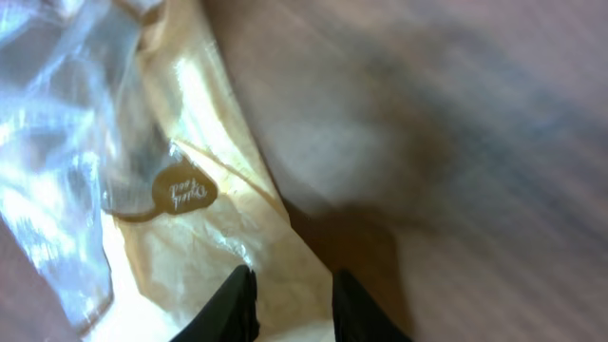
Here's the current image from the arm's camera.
Of the spot at pixel <491, 201> and the spot at pixel <139, 316>, which sits deeper in the scene? Return JSON.
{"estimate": "spot at pixel <139, 316>"}
Distance of the spot at pixel <430, 291> relative to the spot at pixel <311, 294>, in inches? Return JSON.
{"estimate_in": 1.8}
Say the depth of the spot at pixel <430, 291>. (Unit: inches) Return JSON.
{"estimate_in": 4.7}
